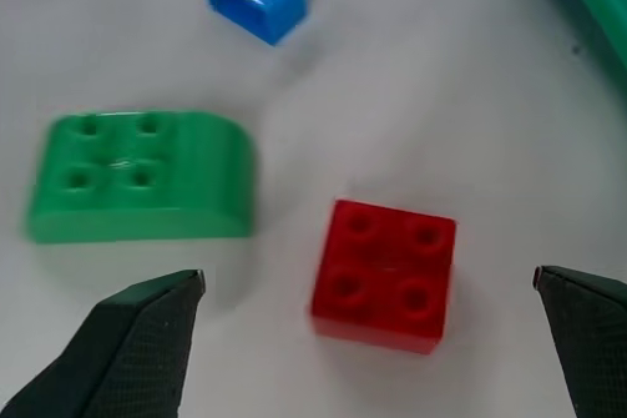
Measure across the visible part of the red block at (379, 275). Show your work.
Real size ≈ 3.2 cm
Endpoints: (320, 265), (448, 288)
Apparent size = √((448 − 320)² + (288 − 265)²) = 130 px
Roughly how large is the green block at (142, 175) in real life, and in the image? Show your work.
Real size ≈ 5.8 cm
Endpoints: (37, 179), (254, 172)
Apparent size = √((254 − 37)² + (179 − 172)²) = 217 px
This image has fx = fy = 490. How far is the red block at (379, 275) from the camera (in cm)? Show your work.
Distance = focal length × real size / apparent size = 490 × 3.2 / 130 = 12.1 cm
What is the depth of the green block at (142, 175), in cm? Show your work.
Distance = focal length × real size / apparent size = 490 × 5.8 / 217 = 13.1 cm
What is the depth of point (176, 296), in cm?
8.8
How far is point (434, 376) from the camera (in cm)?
12.8
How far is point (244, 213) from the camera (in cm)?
14.1
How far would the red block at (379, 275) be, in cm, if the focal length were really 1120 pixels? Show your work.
Distance = focal length × real size / apparent size = 1120 × 3.2 / 130 = 27.6 cm
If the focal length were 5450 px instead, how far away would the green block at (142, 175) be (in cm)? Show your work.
Distance = focal length × real size / apparent size = 5450 × 5.8 / 217 = 145.7 cm
